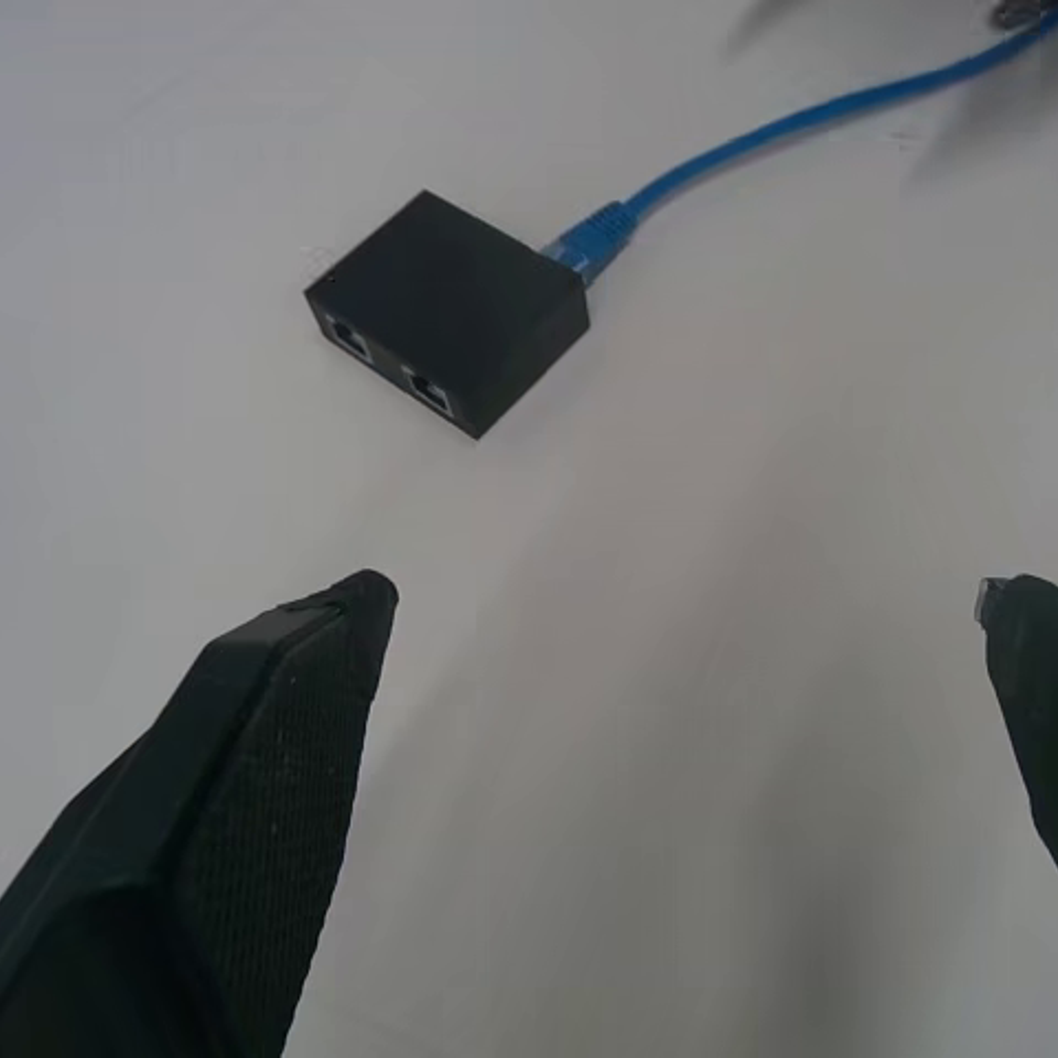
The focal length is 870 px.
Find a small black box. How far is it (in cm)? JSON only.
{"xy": [444, 303], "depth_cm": 20.7}
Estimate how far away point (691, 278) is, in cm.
22.5
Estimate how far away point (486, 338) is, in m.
0.202
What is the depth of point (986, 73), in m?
0.251
